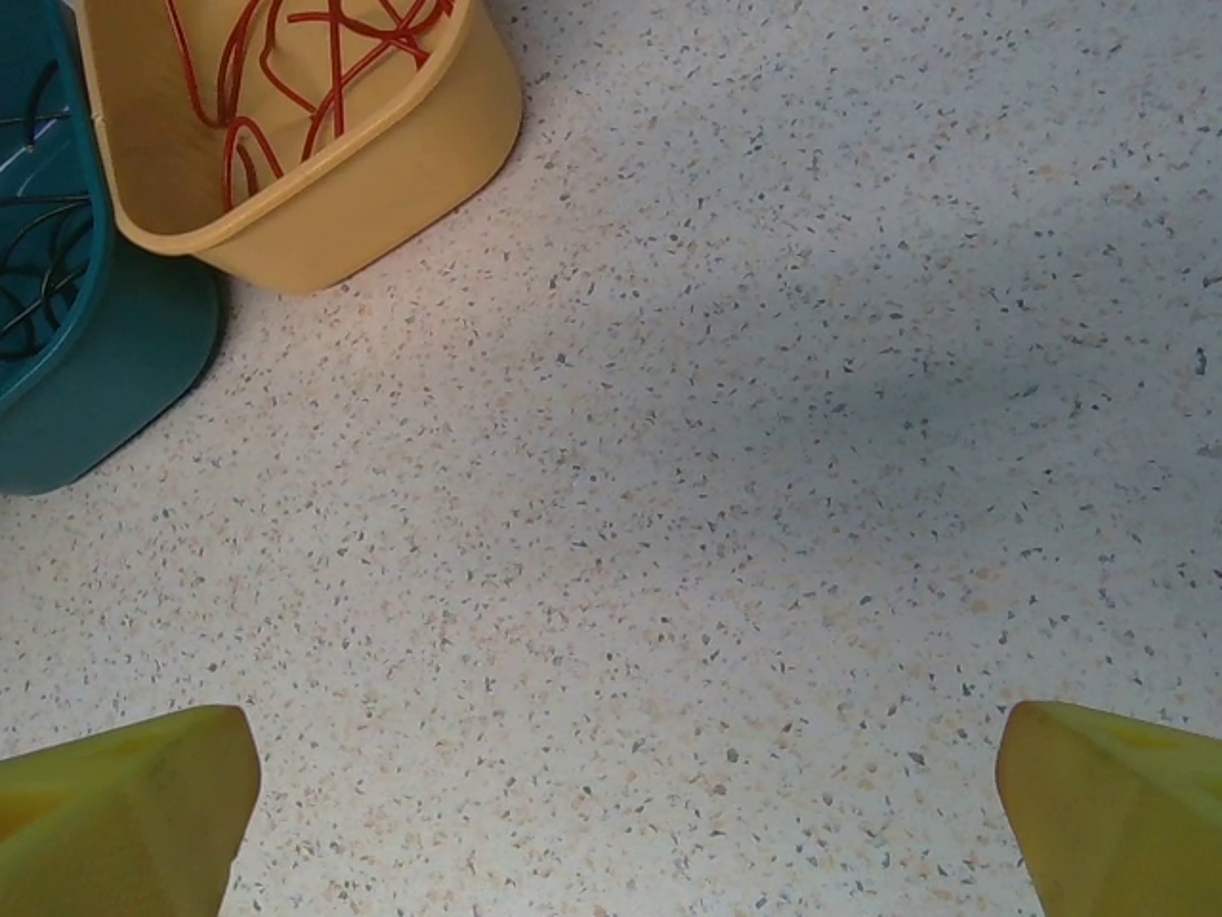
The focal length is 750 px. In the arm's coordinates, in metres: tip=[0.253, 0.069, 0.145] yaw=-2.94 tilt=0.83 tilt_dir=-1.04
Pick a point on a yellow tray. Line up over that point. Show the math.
Yellow tray: pixel (384, 172)
Spot straight below the gripper: (779, 721)
Error right in the picture ≈ -0.117 m
Error up in the picture ≈ 0.183 m
Picture right, in the arm's axes = (cos(yaw), sin(yaw)) = (cos(-2.94), sin(-2.94)) = (-0.980, -0.200)
Picture up, in the arm's axes = (-sin(yaw), cos(yaw)) = (0.200, -0.980)
Move = error right * picture right + error up * picture up = -0.117 * (-0.980, -0.200) + 0.183 * (0.200, -0.980) = (0.151, -0.156) m
New position = tip + move = (0.253, 0.069) + (0.151, -0.156) = (0.404, -0.087) m
Length of the move = sqrt(0.151^2 + (-0.156)^2) = 0.217 m
Lined up to begin with (within 0.02 m)? 0.217 >= 0.02, so no
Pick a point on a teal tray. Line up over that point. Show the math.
Teal tray: pixel (96, 365)
Spot straight below the gripper: (779, 721)
Error right in the picture ≈ -0.237 m
Error up in the picture ≈ 0.127 m
Picture right, in the arm's axes = (cos(yaw), sin(yaw)) = (cos(-2.94), sin(-2.94)) = (-0.980, -0.200)
Picture up, in the arm's axes = (-sin(yaw), cos(yaw)) = (0.200, -0.980)
Move = error right * picture right + error up * picture up = -0.237 * (-0.980, -0.200) + 0.127 * (0.200, -0.980) = (0.258, -0.077) m
New position = tip + move = (0.253, 0.069) + (0.258, -0.077) = (0.511, -0.008) m
Length of the move = sqrt(0.258^2 + (-0.077)^2) = 0.269 m
Lined up to begin with (within 0.02 m)? 0.269 >= 0.02, so no
